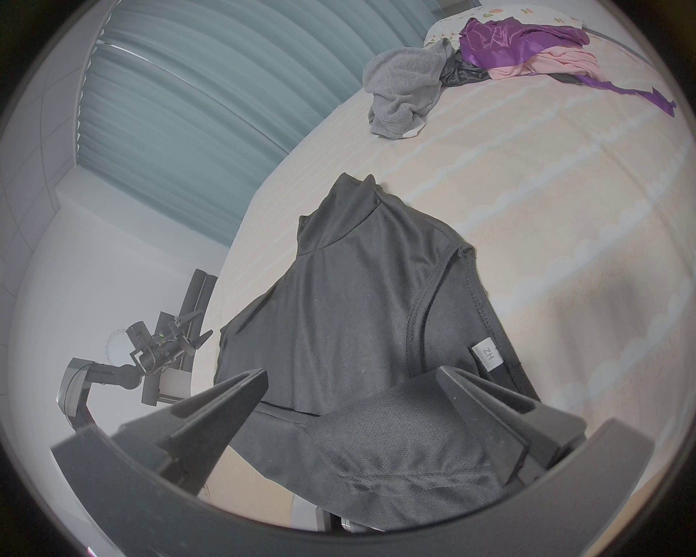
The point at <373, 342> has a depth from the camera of 15.0 cm.
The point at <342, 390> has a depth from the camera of 14.5 cm.
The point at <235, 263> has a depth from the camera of 74.3 cm.
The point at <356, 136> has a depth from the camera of 40.7 cm.
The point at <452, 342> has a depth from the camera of 11.2 cm.
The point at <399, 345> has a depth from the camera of 13.3 cm.
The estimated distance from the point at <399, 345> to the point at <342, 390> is 6.3 cm.
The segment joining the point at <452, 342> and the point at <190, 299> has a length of 244.7 cm.
